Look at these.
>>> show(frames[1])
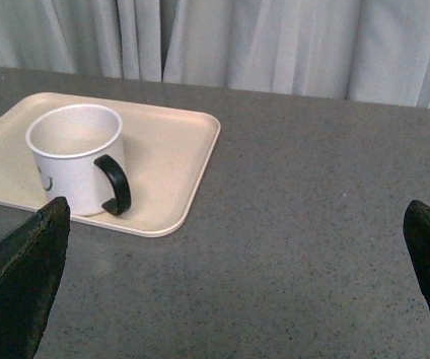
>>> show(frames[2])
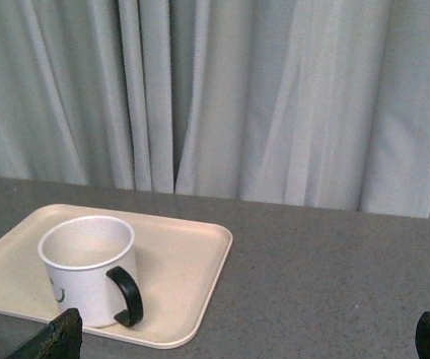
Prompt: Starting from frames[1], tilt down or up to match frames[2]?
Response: up

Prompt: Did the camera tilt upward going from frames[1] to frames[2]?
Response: yes

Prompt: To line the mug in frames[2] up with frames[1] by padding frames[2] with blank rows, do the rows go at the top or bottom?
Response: bottom

